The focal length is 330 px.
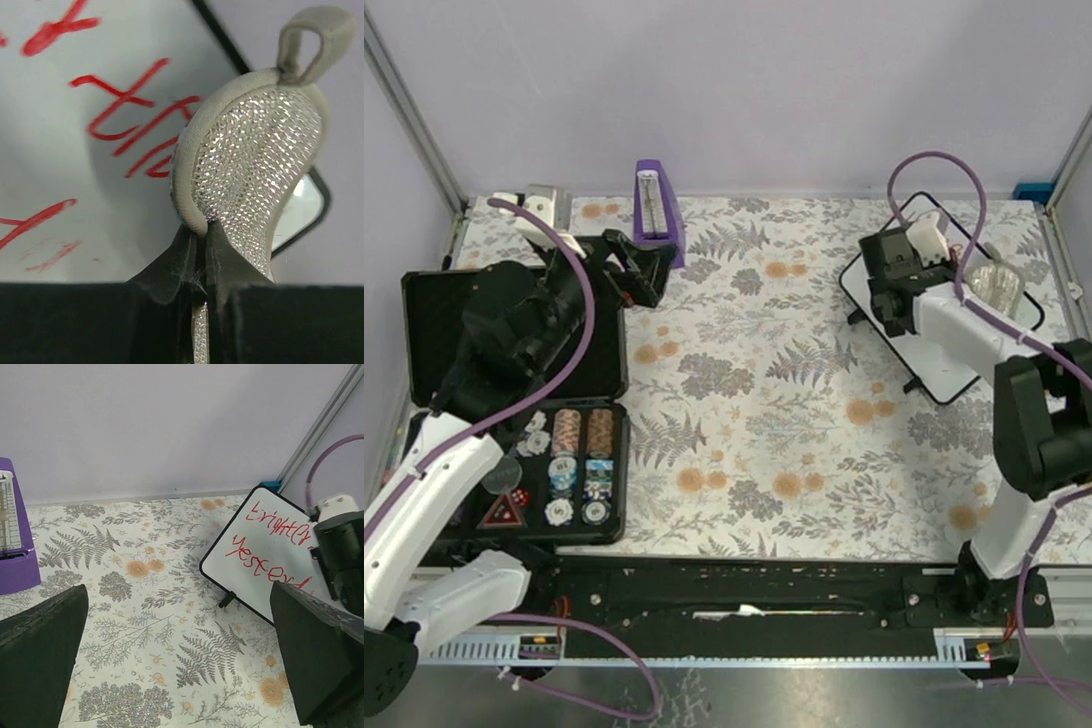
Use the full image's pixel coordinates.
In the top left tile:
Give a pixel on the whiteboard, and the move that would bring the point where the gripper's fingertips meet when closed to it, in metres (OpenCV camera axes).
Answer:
(15, 151), offset (-0.074, -0.032, -0.016)

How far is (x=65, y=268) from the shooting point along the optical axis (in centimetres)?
17.0

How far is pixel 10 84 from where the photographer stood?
120 mm

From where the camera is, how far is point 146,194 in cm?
15.6

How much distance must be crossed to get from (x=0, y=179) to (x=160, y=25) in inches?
3.50

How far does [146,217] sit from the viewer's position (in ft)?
0.536

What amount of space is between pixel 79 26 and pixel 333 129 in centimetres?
32.5

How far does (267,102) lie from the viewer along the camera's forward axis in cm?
12.9

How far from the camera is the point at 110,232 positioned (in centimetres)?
16.4

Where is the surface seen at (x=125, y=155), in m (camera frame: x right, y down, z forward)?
(-0.024, -0.011, 0.144)

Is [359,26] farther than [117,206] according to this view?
Yes

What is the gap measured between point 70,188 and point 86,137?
26mm

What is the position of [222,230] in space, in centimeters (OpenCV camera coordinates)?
(1.6, 1.9, 12.8)

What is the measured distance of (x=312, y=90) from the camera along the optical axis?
133 mm

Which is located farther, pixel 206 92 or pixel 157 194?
pixel 157 194

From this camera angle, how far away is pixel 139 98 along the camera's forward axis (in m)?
0.132

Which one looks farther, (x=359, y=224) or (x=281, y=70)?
(x=359, y=224)

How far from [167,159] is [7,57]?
71mm
